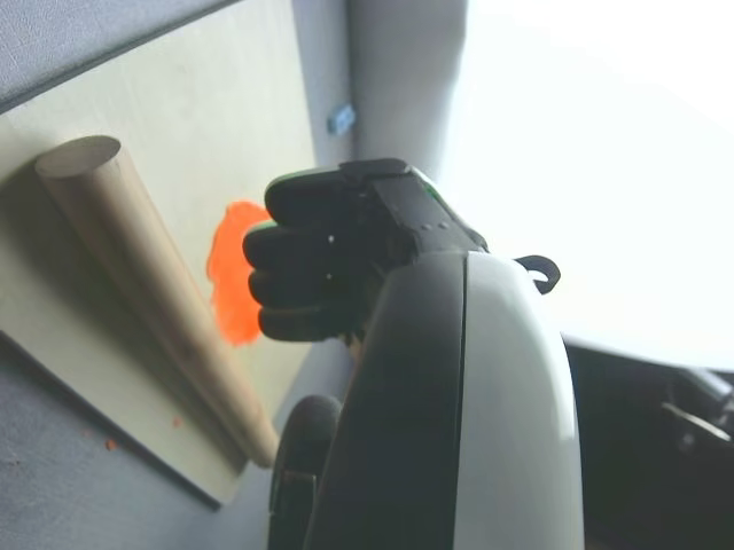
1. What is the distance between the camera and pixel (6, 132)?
4.2 in
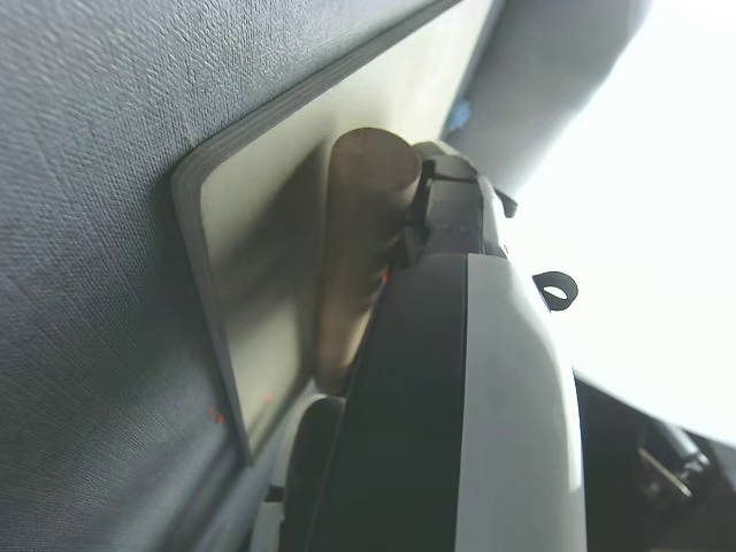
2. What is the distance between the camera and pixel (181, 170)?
3.0 in
